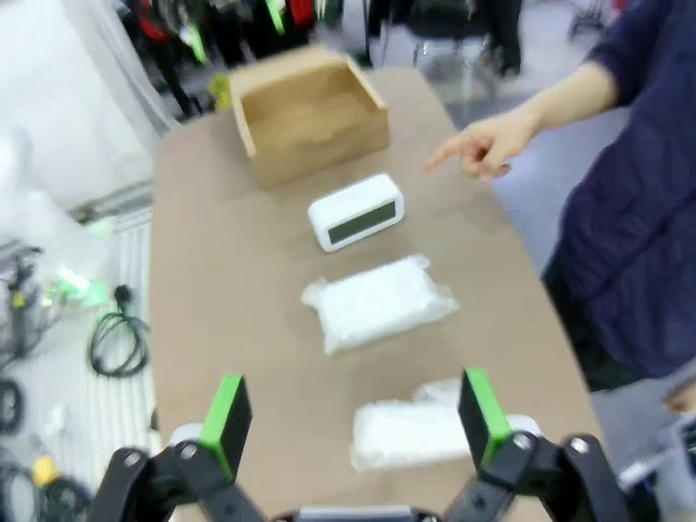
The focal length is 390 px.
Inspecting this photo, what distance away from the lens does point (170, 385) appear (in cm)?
53.0

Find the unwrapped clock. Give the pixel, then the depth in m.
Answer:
(356,212), 0.546 m

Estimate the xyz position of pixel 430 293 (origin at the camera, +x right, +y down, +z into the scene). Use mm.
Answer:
(104, 30, 494)

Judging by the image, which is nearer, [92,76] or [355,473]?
[355,473]

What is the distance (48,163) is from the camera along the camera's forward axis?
1583 mm

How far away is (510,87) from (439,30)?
2.045 ft

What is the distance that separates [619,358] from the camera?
1.807ft

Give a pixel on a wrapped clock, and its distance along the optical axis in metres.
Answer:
(377, 301), 0.500 metres

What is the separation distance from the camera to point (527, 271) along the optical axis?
1.803 feet

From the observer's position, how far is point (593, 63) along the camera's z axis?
45.0 centimetres

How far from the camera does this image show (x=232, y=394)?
124 mm

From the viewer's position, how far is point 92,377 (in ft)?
2.249

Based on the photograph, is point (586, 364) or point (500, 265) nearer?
point (500, 265)

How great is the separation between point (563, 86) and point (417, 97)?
351 mm

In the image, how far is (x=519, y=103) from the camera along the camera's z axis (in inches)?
78.41

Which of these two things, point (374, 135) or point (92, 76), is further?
point (92, 76)

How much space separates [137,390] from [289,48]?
1.569 m

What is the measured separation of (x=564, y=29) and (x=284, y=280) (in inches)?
128.84

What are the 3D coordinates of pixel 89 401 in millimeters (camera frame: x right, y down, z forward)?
(-531, 273, 662)
